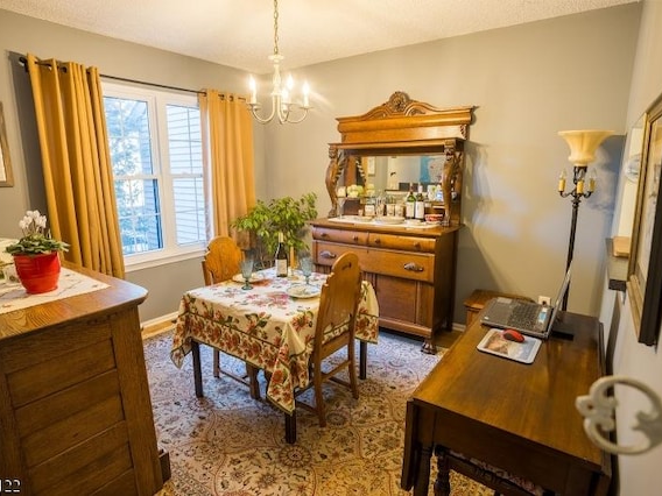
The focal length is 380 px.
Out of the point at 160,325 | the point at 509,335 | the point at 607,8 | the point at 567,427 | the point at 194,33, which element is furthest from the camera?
the point at 160,325

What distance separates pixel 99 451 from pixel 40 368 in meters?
0.44

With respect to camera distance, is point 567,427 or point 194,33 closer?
point 567,427

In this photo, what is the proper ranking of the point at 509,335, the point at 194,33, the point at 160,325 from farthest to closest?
the point at 160,325 > the point at 194,33 > the point at 509,335

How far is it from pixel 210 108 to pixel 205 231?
1222mm

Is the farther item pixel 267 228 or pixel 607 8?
pixel 267 228

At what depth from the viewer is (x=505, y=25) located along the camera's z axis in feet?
9.52

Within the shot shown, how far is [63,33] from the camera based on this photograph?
283cm

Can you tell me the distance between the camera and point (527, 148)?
297cm

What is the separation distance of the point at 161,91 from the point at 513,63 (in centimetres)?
296

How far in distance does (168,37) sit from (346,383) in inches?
119

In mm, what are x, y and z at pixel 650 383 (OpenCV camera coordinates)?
(656, 279, 792)

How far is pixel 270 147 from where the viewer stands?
174 inches

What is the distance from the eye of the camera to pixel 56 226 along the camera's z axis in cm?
280

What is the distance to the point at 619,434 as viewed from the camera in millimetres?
1010

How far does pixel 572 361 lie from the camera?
53.0 inches

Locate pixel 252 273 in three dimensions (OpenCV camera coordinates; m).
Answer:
(-0.51, 0.16, 2.47)

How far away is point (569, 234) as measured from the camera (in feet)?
9.50

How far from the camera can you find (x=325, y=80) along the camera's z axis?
3.86m

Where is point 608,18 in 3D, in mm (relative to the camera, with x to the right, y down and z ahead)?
(1861, -1542, 2585)

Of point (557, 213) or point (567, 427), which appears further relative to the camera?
point (557, 213)

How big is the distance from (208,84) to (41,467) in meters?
3.43

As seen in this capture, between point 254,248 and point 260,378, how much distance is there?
191 cm
